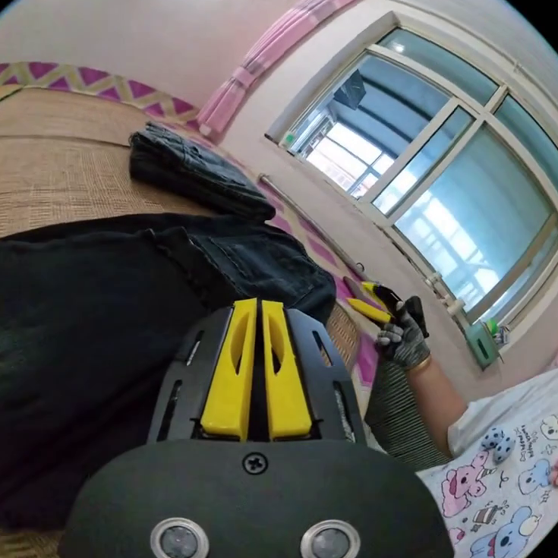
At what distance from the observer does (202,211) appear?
0.463 metres

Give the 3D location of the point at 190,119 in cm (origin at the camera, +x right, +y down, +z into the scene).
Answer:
(-77.5, -149.7, 158.4)

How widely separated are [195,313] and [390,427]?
1.427 metres

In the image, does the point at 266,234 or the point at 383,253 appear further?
the point at 383,253

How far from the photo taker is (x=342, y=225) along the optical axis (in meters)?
1.311

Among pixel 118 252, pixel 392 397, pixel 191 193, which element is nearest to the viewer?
pixel 118 252

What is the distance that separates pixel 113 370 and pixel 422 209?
65.59 inches

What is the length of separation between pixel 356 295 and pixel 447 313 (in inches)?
33.47

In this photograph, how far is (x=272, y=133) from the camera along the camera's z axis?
4.795ft

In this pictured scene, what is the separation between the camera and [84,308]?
0.141 meters

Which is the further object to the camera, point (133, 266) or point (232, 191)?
point (232, 191)

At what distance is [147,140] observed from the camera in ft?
1.168

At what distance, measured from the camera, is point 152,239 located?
0.847 ft

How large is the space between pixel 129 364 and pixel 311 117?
2019 mm

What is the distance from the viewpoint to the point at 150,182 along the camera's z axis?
0.384 m

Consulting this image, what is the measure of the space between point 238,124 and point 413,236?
5.249 feet

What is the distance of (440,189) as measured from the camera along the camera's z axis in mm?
1161

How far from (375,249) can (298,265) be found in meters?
0.938

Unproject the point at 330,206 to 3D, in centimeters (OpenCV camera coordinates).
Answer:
(33.4, -47.2, 133.4)

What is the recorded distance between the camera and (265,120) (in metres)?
1.433

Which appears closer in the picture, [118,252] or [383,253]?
[118,252]

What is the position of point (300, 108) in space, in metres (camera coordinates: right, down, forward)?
(0.186, -1.340, 1.400)

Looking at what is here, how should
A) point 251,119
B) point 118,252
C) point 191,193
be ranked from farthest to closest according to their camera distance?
point 251,119 → point 191,193 → point 118,252
